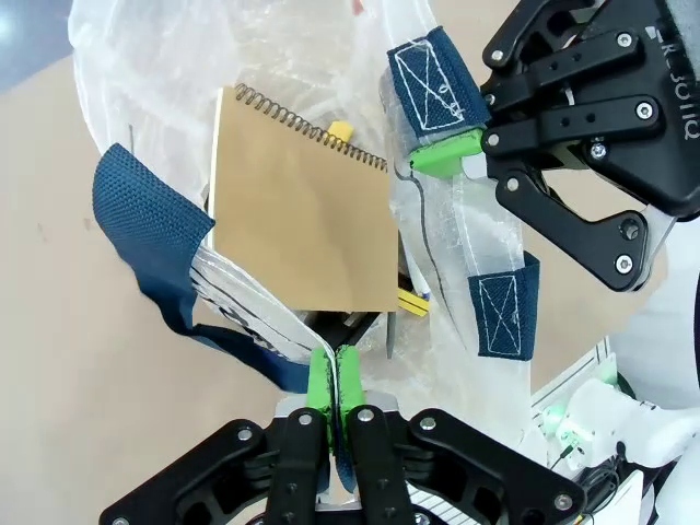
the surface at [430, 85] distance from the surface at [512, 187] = 50 millimetres
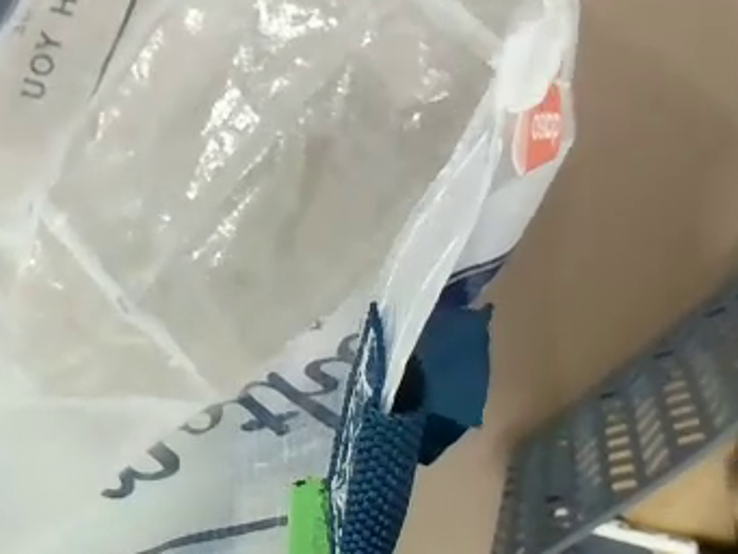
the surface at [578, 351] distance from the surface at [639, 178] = 99 millimetres
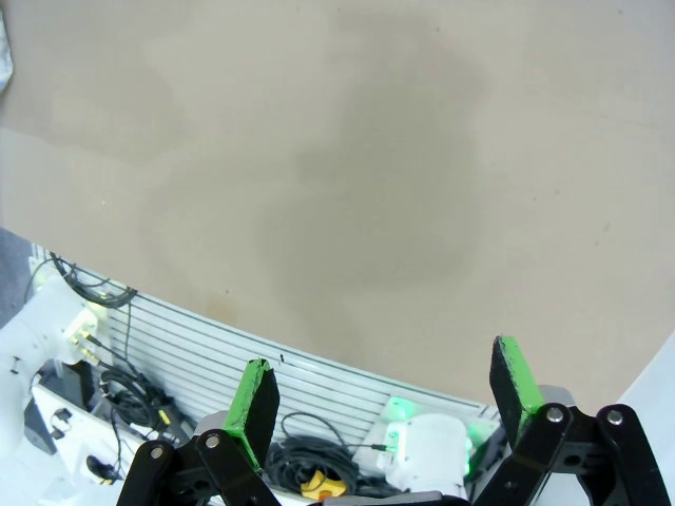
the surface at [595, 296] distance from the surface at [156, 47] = 572 millimetres
